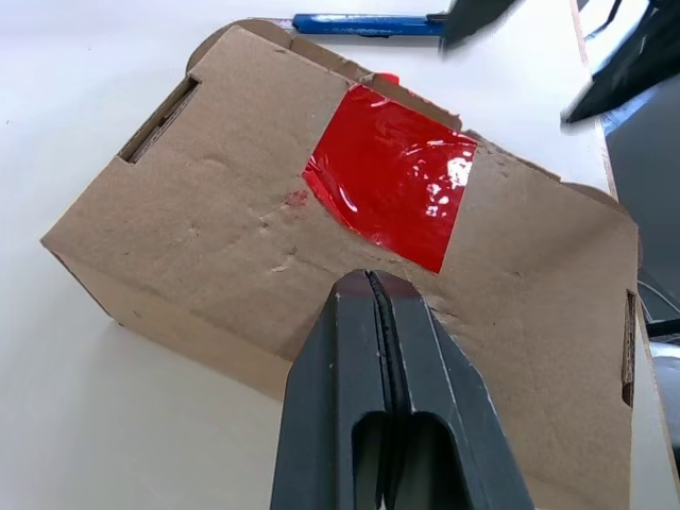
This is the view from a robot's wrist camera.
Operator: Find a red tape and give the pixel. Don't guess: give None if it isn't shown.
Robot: (393, 175)
